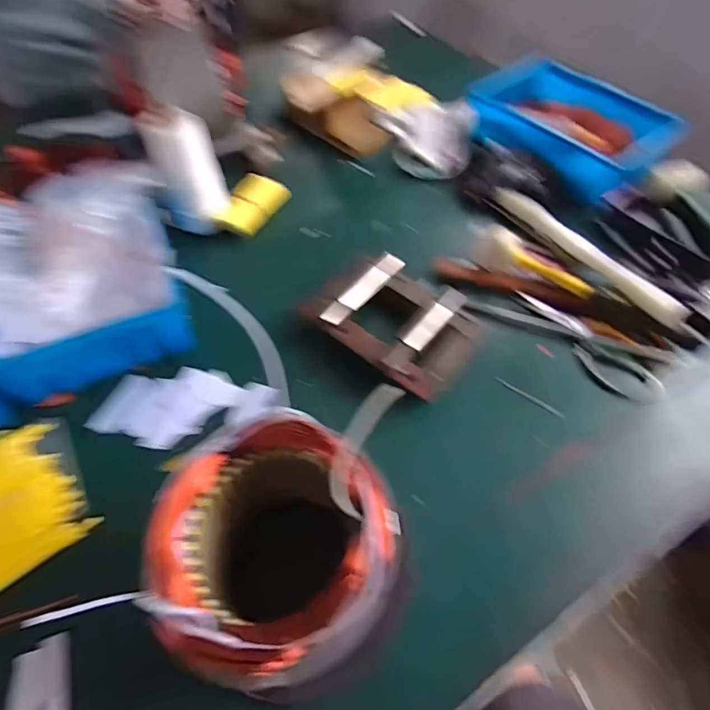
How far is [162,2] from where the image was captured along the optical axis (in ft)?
2.44

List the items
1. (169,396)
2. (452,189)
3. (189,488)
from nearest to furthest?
(189,488)
(169,396)
(452,189)

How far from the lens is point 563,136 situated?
2.232 ft

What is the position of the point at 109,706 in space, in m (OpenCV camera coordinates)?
(-0.294, 0.419, 0.566)

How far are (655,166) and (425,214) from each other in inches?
14.42

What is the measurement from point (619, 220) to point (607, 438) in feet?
1.21

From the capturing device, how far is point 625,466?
48.1cm

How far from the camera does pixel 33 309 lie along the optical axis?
481 mm

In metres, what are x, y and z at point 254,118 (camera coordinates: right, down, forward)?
(-0.185, -0.438, 0.798)

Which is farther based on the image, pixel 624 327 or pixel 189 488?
pixel 624 327

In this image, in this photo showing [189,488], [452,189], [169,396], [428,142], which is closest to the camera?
[189,488]

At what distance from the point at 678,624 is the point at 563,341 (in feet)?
2.97

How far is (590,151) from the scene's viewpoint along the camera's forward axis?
657mm

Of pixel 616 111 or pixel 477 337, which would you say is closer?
pixel 477 337

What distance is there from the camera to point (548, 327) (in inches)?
22.13

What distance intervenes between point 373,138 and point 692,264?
541mm

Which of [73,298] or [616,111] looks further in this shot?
[616,111]

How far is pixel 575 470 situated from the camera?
48.4 cm

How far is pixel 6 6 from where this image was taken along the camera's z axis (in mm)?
882

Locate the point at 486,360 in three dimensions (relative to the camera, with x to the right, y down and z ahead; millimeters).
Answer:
(158, 5, 533)

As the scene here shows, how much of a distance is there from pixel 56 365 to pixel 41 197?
0.20 metres

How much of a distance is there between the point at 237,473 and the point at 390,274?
13.05 inches

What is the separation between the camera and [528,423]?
19.87 inches
